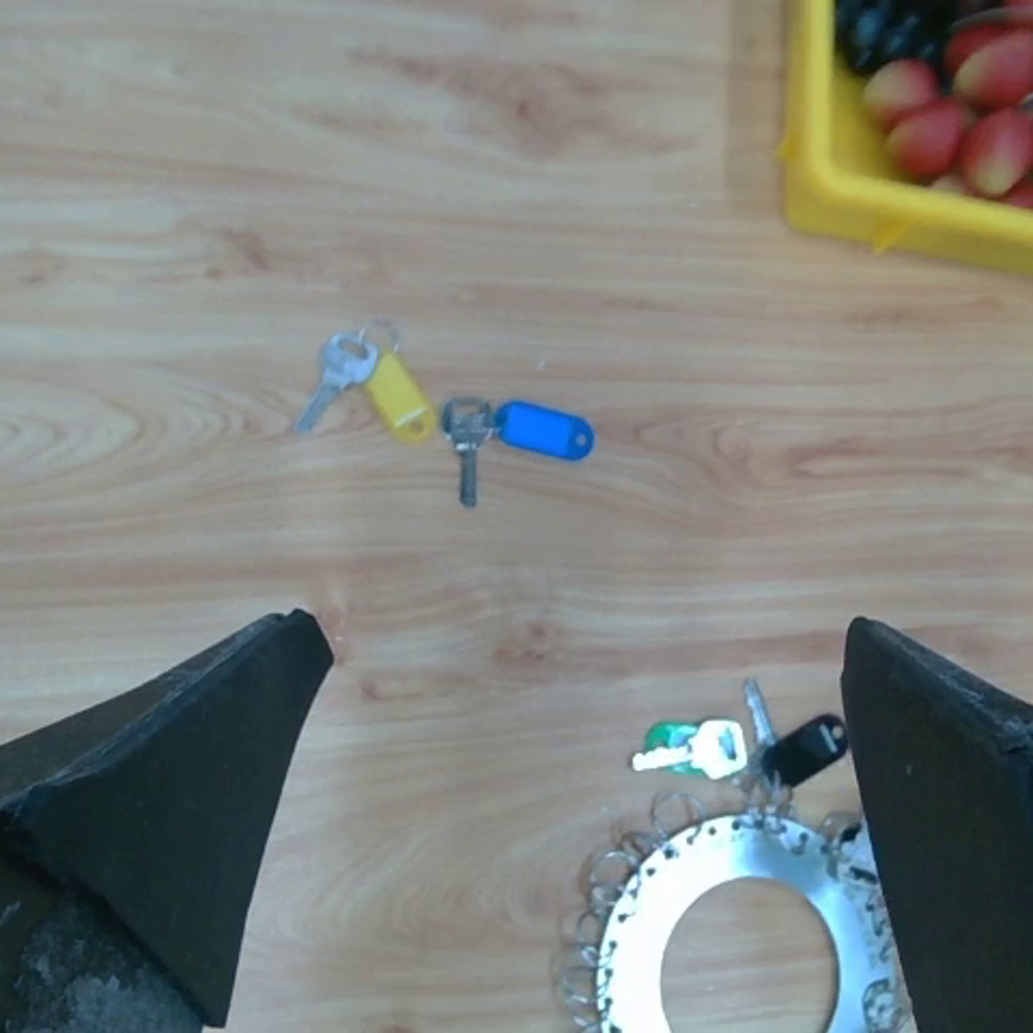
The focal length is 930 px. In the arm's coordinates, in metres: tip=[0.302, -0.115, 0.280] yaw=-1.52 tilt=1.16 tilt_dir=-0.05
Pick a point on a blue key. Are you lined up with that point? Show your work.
Blue key: pixel (534, 429)
Where the gripper would land, going straight down: (438, 718)
Offset right in the picture ≈ 0.039 m
Offset up in the picture ≈ 0.133 m
Picture right, in the arm's axes = (cos(yaw), sin(yaw)) = (cos(-1.52), sin(-1.52)) = (0.051, -0.999)
Picture up, in the arm's axes = (-sin(yaw), cos(yaw)) = (0.999, 0.051)
Move = offset right × picture right + offset up × picture up = 0.039 × (0.051, -0.999) + 0.133 × (0.999, 0.051) = (0.135, -0.032) m
Goal = tip + move = (0.302, -0.115) + (0.135, -0.032) = (0.437, -0.147) m
Distance to move = √(0.135² + (-0.032)²) = 0.139 m
Lined up (within 0.02 m)? 0.139 ≥ 0.02, so no
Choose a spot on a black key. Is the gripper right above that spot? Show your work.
Black key: pixel (814, 747)
Where the gripper would land, going straight down: (438, 718)
Offset right in the picture ≈ 0.177 m
Offset up in the picture ≈ -0.011 m
Picture right, in the arm's axes = (cos(yaw), sin(yaw)) = (cos(-1.52), sin(-1.52)) = (0.051, -0.999)
Picture up, in the arm's axes = (-sin(yaw), cos(yaw)) = (0.999, 0.051)
Move = offset right × picture right + offset up × picture up = 0.177 × (0.051, -0.999) + (-0.011) × (0.999, 0.051) = (-0.002, -0.177) m
Goal = tip + move = (0.302, -0.115) + (-0.002, -0.177) = (0.300, -0.292) m
Distance to move = √((-0.002)² + (-0.177)²) = 0.177 m
Lined up (within 0.02 m)? 0.177 ≥ 0.02, so no
